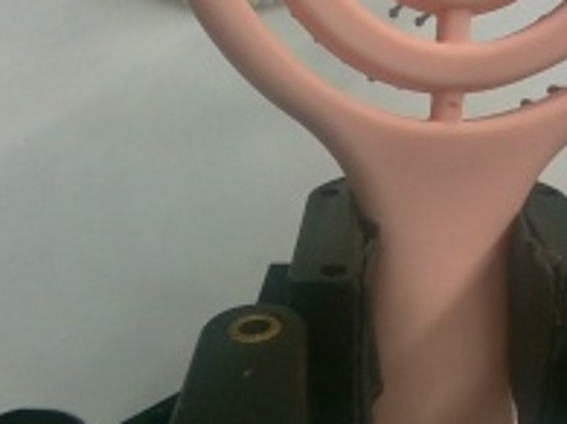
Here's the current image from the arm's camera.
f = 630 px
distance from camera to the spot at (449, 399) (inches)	3
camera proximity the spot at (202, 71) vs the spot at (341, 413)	spot at (341, 413)
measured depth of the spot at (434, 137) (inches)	3
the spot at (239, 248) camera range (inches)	9
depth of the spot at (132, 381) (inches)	8
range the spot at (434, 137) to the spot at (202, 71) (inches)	8
